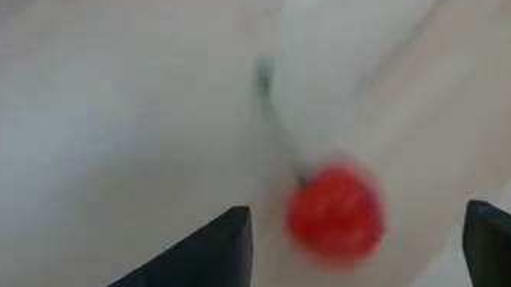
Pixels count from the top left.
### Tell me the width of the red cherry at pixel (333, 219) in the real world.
That'd be about 2.4 centimetres.

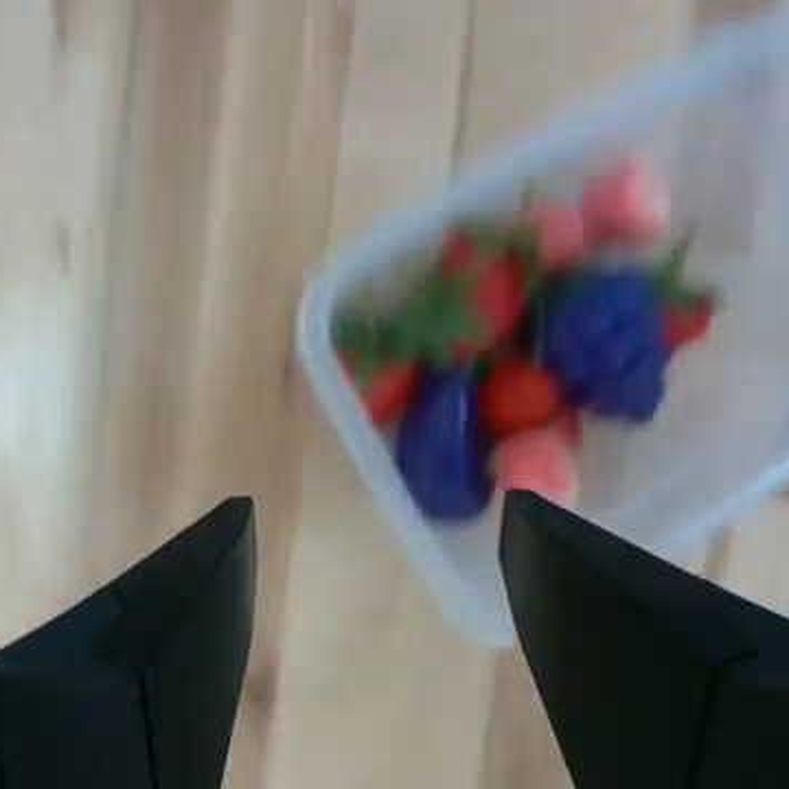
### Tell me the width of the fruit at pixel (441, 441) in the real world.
That'd be about 3.1 centimetres.

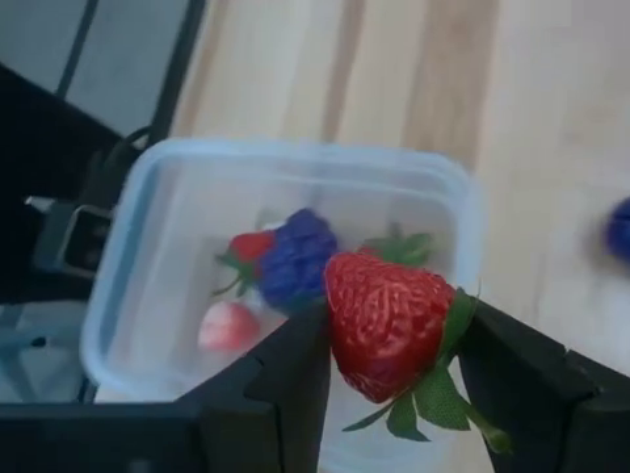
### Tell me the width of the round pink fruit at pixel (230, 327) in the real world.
That'd be about 3.4 centimetres.

